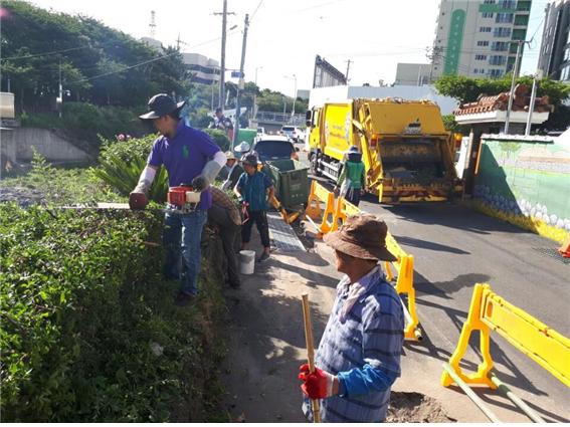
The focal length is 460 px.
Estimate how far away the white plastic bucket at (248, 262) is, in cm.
694.1
